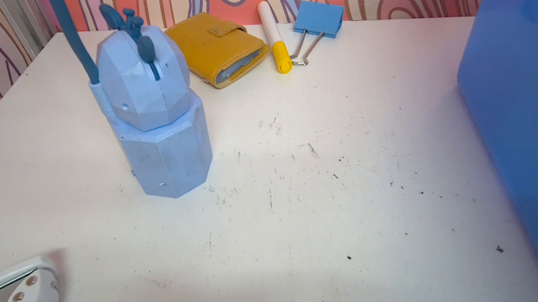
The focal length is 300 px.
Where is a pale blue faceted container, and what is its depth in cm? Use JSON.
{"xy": [150, 113], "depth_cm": 16.5}
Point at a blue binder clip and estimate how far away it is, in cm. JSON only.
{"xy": [318, 17], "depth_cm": 34.2}
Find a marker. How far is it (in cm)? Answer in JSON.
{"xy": [272, 37], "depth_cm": 32.8}
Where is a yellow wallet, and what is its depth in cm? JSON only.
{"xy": [216, 51], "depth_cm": 29.9}
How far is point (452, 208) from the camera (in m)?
0.201
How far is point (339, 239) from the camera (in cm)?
19.2
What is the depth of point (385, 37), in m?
0.337
